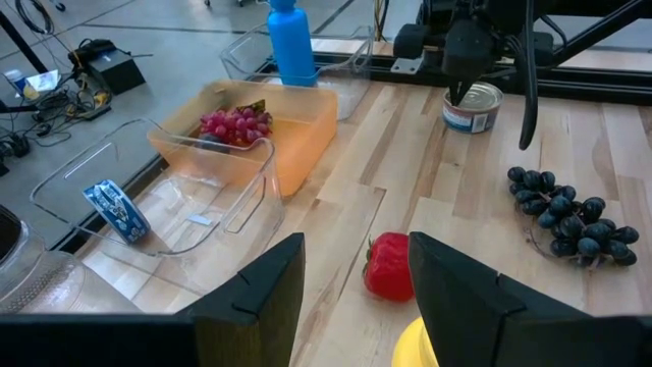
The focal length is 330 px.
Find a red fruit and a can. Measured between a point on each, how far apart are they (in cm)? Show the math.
Red fruit: pixel (388, 280), depth ≈ 30.7 cm
Can: pixel (470, 117), depth ≈ 48.9 cm
Difference in the image plane ≈ 24.5 cm
Depth difference = 48.9 - 30.7 = 18.2 cm
Total distance = sqrt(difference in the image plane^2 + depth difference^2) = sqrt(24.5^2 + 18.2^2) = 30.5 cm
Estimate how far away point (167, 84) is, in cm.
278.3
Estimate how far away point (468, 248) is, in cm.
36.9
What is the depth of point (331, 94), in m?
0.520
